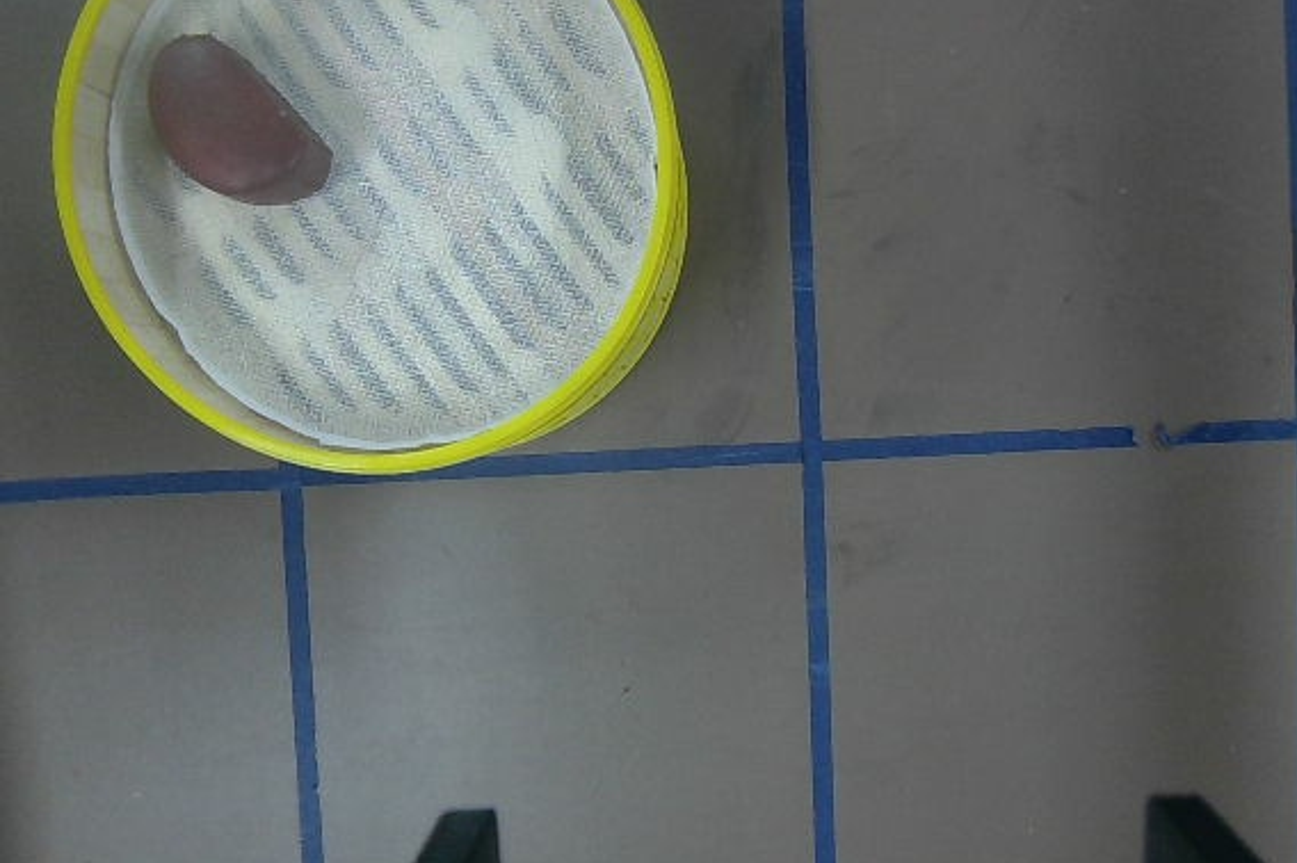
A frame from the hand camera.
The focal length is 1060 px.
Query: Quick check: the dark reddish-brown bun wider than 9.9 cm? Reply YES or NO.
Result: NO
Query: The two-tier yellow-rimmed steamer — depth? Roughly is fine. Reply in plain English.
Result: The picture puts the two-tier yellow-rimmed steamer at a depth of 37 cm.
